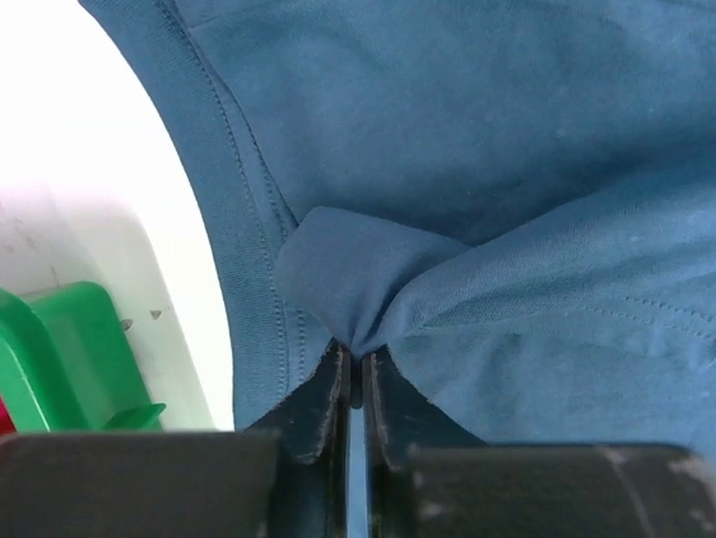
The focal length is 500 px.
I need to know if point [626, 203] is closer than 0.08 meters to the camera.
no
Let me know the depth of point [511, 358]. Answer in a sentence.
I'd say 0.172 meters.
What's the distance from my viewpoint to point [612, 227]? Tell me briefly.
Somewhere near 0.132 meters.
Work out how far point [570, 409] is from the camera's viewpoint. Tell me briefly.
Around 0.176 meters.
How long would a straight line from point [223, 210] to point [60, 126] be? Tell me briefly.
0.063 meters
